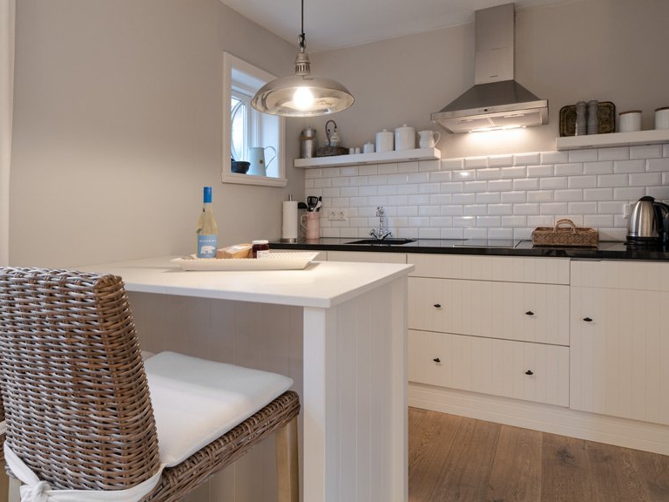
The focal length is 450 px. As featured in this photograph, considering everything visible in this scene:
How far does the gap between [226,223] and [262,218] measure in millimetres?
380

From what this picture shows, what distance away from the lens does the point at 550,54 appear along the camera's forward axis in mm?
2746

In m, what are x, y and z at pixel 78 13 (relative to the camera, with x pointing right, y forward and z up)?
(-1.09, 1.95, 1.02)

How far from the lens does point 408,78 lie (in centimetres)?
319

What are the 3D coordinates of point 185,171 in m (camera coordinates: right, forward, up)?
(-0.82, 2.52, 0.44)

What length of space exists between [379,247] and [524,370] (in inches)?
39.9

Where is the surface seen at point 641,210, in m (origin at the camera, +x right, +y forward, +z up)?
(1.63, 2.31, 0.21)

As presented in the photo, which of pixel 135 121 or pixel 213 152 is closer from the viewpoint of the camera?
pixel 135 121

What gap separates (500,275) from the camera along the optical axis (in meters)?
2.29

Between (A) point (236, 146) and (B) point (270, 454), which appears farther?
(A) point (236, 146)

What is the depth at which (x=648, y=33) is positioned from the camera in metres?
2.50

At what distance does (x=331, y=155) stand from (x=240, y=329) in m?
1.97

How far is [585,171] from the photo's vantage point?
266cm

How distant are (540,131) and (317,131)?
5.38 ft

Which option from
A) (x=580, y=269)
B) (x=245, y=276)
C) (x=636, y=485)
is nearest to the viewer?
(x=245, y=276)

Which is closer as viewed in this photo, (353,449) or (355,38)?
(353,449)

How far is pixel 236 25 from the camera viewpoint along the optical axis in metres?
2.86

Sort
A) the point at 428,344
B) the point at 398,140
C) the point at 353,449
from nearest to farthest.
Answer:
the point at 353,449 → the point at 428,344 → the point at 398,140

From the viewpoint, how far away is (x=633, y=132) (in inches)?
93.8

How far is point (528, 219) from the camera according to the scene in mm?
2822

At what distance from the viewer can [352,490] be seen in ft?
4.02

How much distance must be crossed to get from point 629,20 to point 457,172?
129 cm

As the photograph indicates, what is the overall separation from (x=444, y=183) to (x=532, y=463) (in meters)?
1.80
